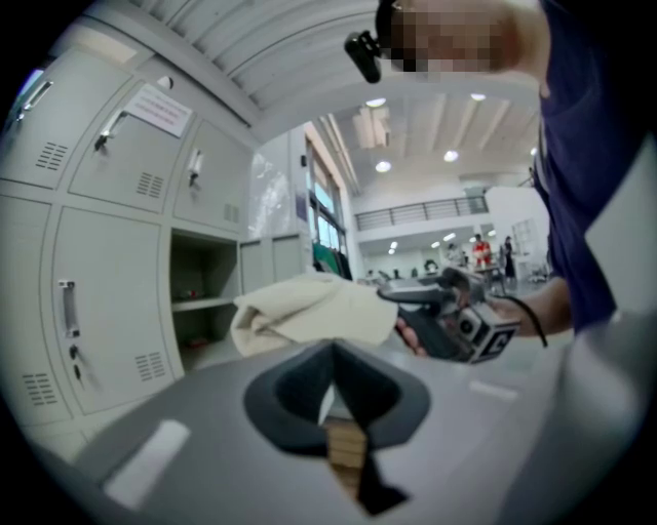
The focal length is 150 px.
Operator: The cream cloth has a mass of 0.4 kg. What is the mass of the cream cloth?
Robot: The cream cloth has a mass of 0.4 kg.
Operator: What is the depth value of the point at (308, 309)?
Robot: 0.16 m
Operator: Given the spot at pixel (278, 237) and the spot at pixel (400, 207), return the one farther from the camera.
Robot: the spot at pixel (400, 207)
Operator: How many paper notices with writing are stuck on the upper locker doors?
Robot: There is one paper notice on the upper locker doors.
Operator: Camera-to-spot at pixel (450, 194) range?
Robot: 4.54 m
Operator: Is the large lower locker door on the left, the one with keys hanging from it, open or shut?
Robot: It's shut.
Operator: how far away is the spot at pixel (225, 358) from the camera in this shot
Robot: 0.42 m
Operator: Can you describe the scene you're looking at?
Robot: You're in a bright, high-ceilinged indoor space with pale metal lockers on the left and a cream cloth lying on a grey surface ahead. A person in a dark blue top is on the right, holding a dark handheld device with a boxy camera-like part. Farther back there are windows, a railing along an upper level and a few people in the distance.
